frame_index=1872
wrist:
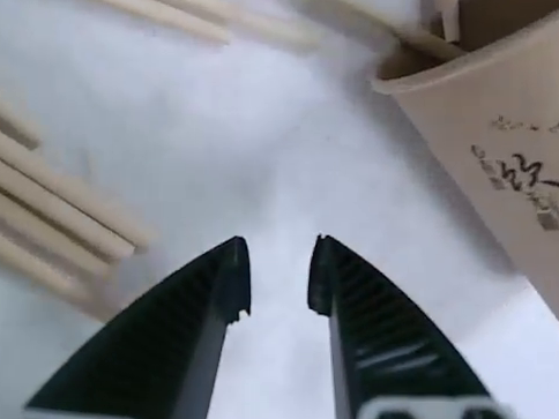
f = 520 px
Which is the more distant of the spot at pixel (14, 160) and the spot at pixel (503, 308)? the spot at pixel (503, 308)
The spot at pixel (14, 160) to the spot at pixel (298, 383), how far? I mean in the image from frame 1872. 105 millimeters
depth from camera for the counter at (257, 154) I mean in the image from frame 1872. 161 millimeters
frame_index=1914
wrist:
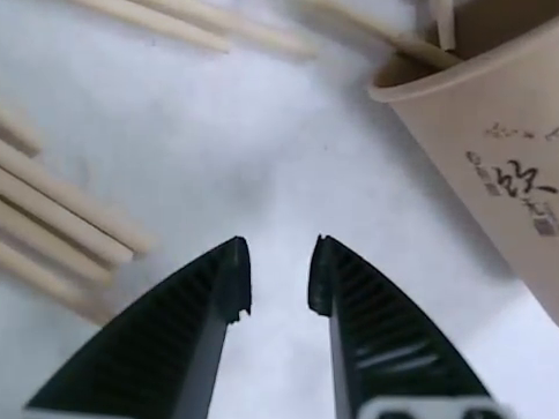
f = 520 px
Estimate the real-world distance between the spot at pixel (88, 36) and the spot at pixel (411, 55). 101 millimeters
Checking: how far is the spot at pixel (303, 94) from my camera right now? 167 millimeters
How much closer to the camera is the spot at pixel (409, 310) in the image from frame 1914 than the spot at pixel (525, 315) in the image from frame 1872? 80 millimeters
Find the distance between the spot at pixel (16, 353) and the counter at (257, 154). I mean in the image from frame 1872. 87 millimeters
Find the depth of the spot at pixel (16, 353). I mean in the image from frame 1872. 144 millimeters
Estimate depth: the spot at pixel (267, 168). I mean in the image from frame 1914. 163 millimeters
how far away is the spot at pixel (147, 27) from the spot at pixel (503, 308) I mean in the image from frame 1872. 148 millimeters
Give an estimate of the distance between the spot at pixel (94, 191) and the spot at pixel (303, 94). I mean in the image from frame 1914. 70 millimeters
